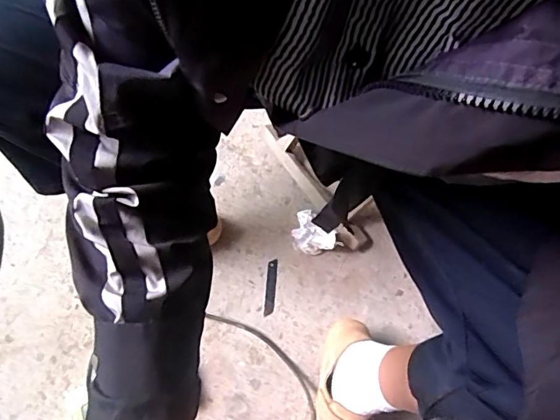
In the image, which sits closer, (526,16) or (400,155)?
(526,16)

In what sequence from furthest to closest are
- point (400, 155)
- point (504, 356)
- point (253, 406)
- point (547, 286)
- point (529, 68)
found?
point (253, 406)
point (504, 356)
point (547, 286)
point (400, 155)
point (529, 68)

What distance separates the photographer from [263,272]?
83.0 centimetres

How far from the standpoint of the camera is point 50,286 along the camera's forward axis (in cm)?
80.5

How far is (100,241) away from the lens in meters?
0.31

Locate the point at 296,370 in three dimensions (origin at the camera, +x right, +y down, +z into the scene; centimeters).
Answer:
(2.6, 25.6, 75.6)

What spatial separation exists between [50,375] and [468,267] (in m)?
0.70

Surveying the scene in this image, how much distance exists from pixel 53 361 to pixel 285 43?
73.8 centimetres

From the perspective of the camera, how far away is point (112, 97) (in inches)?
10.27

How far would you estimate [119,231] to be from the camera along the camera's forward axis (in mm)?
320

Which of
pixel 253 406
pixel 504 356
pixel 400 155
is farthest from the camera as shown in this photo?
pixel 253 406

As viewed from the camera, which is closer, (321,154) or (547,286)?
(547,286)

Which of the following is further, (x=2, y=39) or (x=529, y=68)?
(x=2, y=39)

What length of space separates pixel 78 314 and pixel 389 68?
2.299 ft

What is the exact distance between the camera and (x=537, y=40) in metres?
0.17

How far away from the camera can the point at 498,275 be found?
365 millimetres

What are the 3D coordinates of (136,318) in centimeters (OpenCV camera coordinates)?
(-9.4, 7.1, 31.2)

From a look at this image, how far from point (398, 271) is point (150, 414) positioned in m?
0.57

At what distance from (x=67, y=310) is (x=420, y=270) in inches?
24.24

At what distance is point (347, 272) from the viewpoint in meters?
0.82

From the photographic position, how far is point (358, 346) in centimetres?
66.7

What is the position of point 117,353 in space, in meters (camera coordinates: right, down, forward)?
(-0.105, 0.093, 0.308)
